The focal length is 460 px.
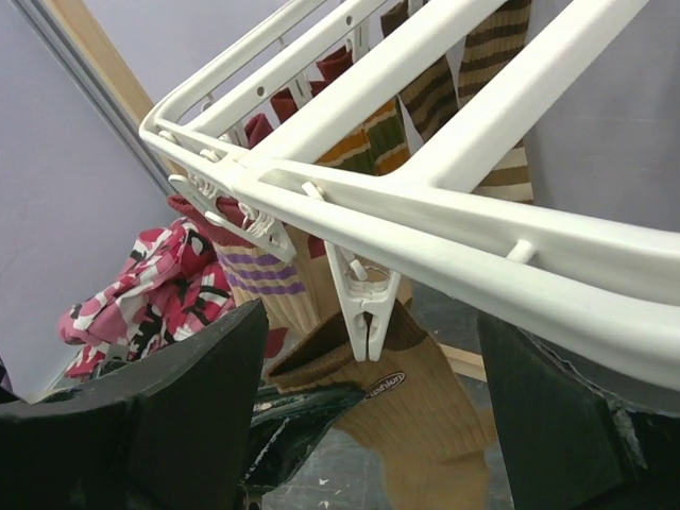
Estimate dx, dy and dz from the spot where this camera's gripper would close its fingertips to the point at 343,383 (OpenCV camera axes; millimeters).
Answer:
(-8, 42, 62)

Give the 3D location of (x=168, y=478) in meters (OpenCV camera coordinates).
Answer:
(-0.029, 0.039, 0.081)

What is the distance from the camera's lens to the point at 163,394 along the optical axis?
0.08 meters

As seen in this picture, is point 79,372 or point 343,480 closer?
point 343,480

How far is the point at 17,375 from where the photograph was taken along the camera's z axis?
801 mm

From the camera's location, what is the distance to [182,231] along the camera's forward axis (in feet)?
2.42

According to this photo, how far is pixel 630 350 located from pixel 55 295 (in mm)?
931

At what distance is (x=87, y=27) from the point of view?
0.40 m

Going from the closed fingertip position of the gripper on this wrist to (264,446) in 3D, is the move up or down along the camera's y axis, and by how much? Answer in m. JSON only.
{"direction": "down", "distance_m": 0.073}

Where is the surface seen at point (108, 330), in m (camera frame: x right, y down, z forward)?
(-0.329, 0.109, 0.683)

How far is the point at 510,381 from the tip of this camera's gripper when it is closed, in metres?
0.05

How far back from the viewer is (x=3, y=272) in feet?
2.49

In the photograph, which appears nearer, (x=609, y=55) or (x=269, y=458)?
(x=269, y=458)

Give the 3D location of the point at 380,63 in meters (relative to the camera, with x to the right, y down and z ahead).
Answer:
(0.018, -0.083, 0.198)

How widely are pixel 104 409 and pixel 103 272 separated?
0.92 metres

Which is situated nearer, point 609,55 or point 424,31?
point 424,31

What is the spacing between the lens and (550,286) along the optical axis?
0.08m

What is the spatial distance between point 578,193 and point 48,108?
0.81 meters

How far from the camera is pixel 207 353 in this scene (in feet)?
0.33

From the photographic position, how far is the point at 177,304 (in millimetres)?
735

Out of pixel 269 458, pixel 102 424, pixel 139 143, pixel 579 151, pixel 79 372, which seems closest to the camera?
pixel 102 424

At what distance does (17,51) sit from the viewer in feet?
2.38

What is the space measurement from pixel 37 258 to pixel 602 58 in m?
0.86

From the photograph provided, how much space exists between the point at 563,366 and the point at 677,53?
427 millimetres

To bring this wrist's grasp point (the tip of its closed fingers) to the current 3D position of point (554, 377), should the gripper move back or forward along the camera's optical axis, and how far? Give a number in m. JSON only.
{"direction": "back", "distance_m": 0.066}

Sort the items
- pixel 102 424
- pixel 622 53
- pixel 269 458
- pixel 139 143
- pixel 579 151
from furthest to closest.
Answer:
pixel 139 143 → pixel 579 151 → pixel 622 53 → pixel 269 458 → pixel 102 424

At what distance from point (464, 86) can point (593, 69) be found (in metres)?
0.12
